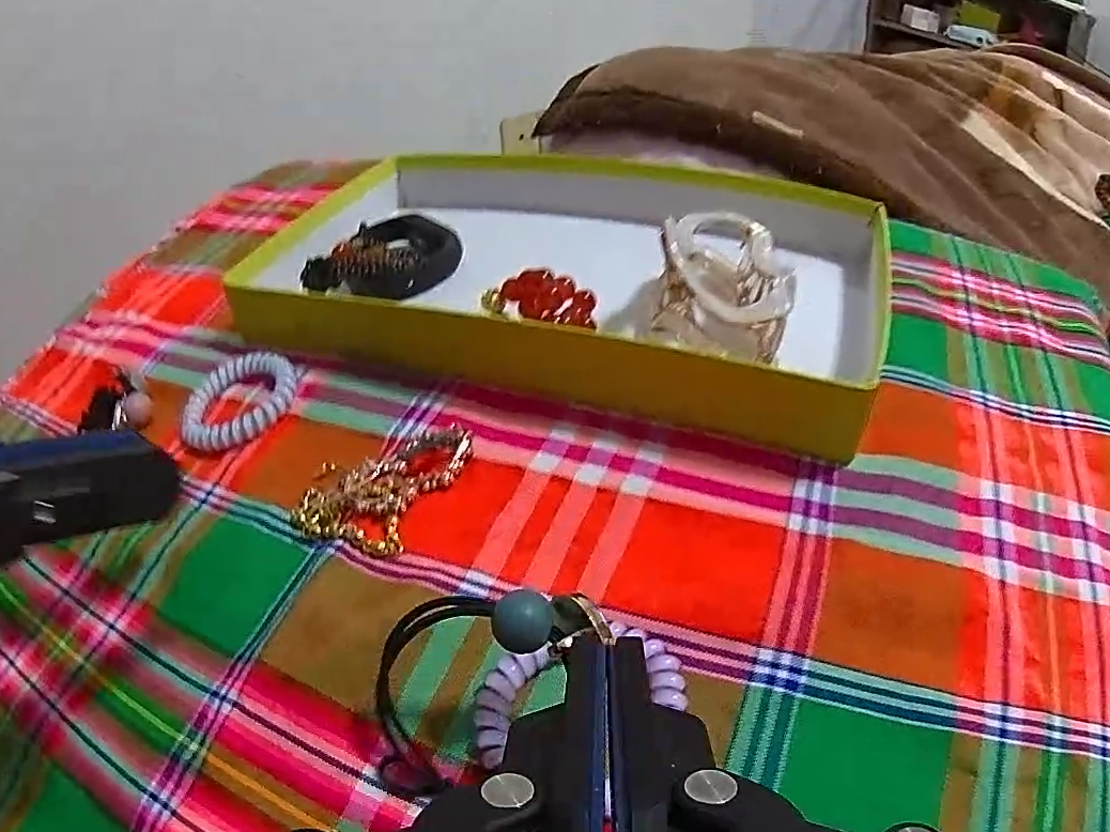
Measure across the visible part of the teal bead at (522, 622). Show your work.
True size ≈ 1.3 cm
Endpoints: (522, 588), (522, 653)
Apparent size = 653 - 588 = 65 px
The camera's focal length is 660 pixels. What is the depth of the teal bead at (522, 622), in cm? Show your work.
Depth = focal length · true size / apparent size = 660 · 1.3 / 65 = 13.2 cm
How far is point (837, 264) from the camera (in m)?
0.292
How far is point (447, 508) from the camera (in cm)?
20.3
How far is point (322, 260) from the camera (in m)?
0.262
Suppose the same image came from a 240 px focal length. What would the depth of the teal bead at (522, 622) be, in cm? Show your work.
Depth = focal length · true size / apparent size = 240 · 1.3 / 65 = 4.8 cm
